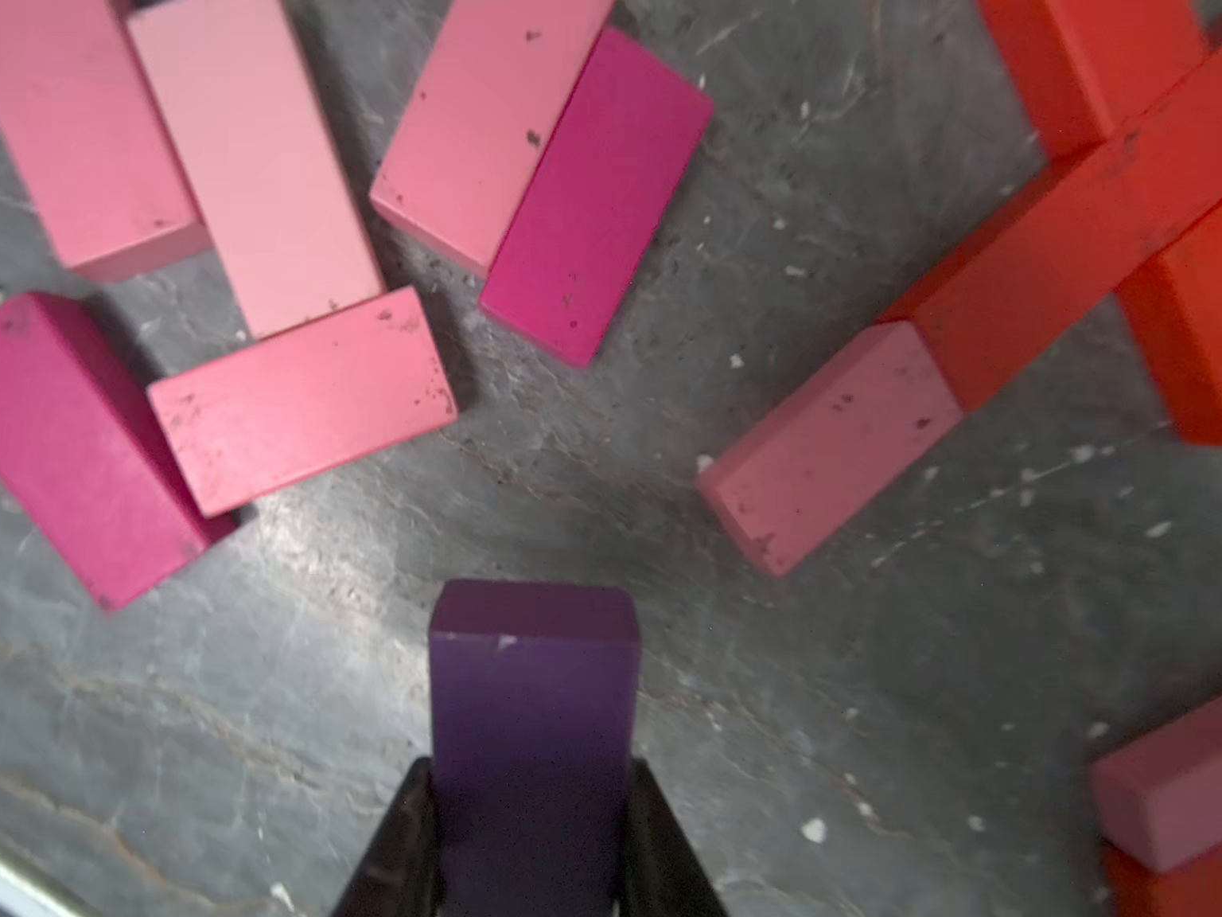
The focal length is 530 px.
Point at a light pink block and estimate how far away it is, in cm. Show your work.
Location: (223, 61)
Edges: (190, 179), (328, 126)
Apparent size = √((328 - 190)² + (179 - 126)²) = 148 px
Actual size ≈ 3.0 cm
Distance from the camera = focal length · actual size / apparent size = 530 · 3.0 / 148 = 10.7 cm
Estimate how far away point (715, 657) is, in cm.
15.2
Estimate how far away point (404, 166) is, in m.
0.113
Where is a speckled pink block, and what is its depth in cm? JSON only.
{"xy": [28, 380], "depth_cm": 11.0}
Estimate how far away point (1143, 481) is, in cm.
16.0
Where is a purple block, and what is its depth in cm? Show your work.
Location: (531, 648)
Edges: (433, 767), (629, 767)
Apparent size = 629 - 433 = 196 px
Actual size ≈ 2.9 cm
Distance from the camera = focal length · actual size / apparent size = 530 · 2.9 / 196 = 7.8 cm
